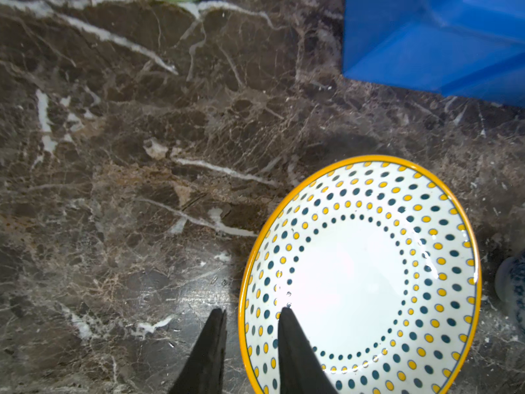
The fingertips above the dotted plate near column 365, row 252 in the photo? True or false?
False
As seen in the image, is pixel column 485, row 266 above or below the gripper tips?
Above
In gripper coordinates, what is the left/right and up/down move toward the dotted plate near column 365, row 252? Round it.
Right: 10 centimeters; down: 4 centimeters
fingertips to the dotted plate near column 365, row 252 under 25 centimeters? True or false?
True
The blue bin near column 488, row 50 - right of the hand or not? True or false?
True
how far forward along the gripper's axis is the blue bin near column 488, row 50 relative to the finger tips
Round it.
10 centimeters
